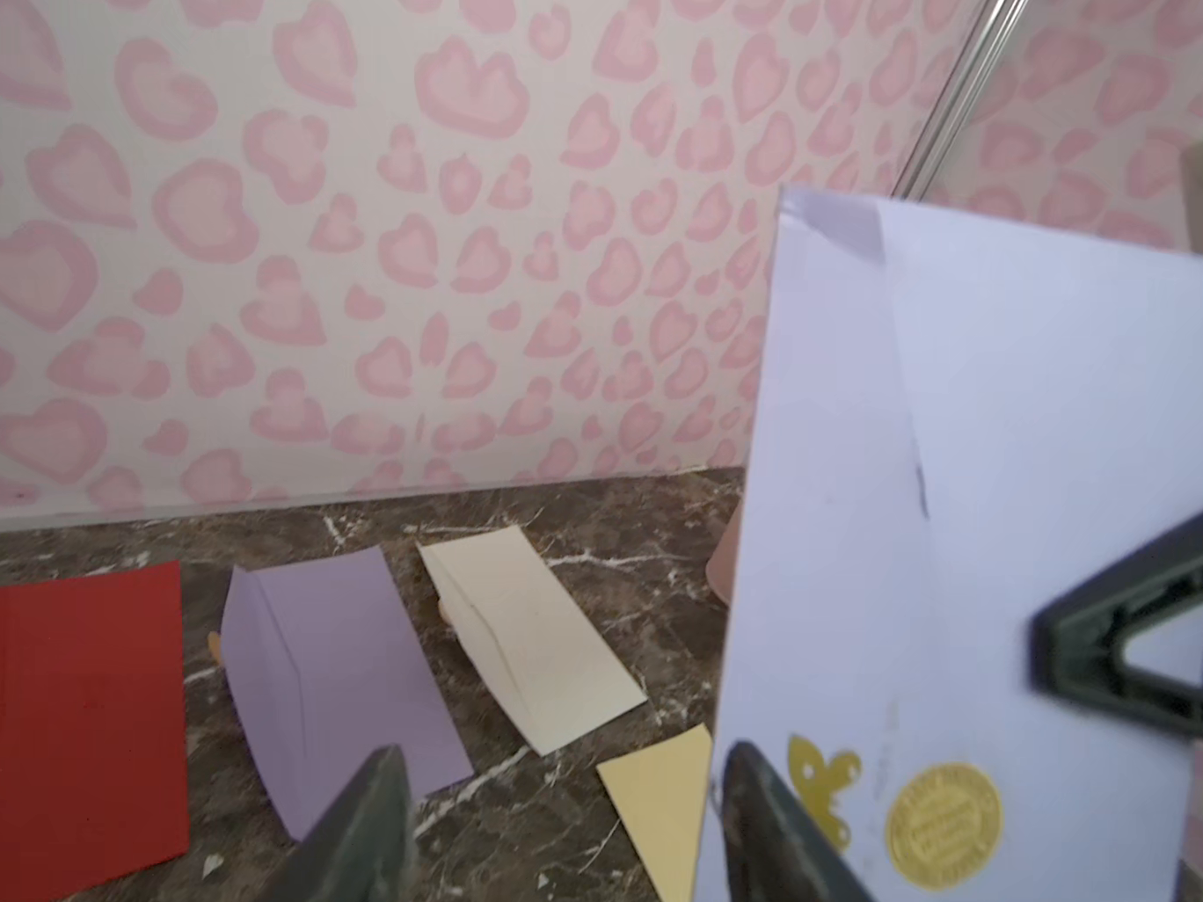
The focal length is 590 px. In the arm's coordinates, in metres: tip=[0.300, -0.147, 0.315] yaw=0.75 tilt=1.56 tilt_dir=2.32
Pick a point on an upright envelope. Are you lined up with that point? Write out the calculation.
Upright envelope: at (973, 553)
Where the gripper would land if lowered straight down: below the picture
Gap right in the picture ≈ 0.072 m
Gap up in the picture ≈ 0.032 m
Picture right, in the arm's axes = (cos(yaw), sin(yaw)) = (cos(0.75), sin(0.75)) = (0.732, 0.682)
Picture up, in the arm's axes = (-sin(yaw), cos(yaw)) = (-0.682, 0.732)
Move = gap right · picture right + gap up · picture up = 0.072 · (0.732, 0.682) + 0.032 · (-0.682, 0.732) = (0.031, 0.073) m
Goal = tip + move = (0.300, -0.147) + (0.031, 0.073) = (0.331, -0.074) m
Distance to move = √(0.031² + 0.073²) = 0.079 m
Lined up (within 0.02 m)? 0.079 ≥ 0.02, so no
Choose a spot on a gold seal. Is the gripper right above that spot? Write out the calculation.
Gold seal: at (942, 825)
Where the gripper would land if lowered straight down: below the picture
Gap right in the picture ≈ 0.080 m
Gap up in the picture ≈ 0.009 m
Picture right, in the arm's axes = (cos(yaw), sin(yaw)) = (cos(0.75), sin(0.75)) = (0.732, 0.682)
Picture up, in the arm's axes = (-sin(yaw), cos(yaw)) = (-0.682, 0.732)
Move = gap right · picture right + gap up · picture up = 0.080 · (0.732, 0.682) + 0.009 · (-0.682, 0.732) = (0.052, 0.061) m
Goal = tip + move = (0.300, -0.147) + (0.052, 0.061) = (0.352, -0.086) m
Distance to move = √(0.052² + 0.061²) = 0.080 m
Lined up (within 0.02 m)? 0.080 ≥ 0.02, so no
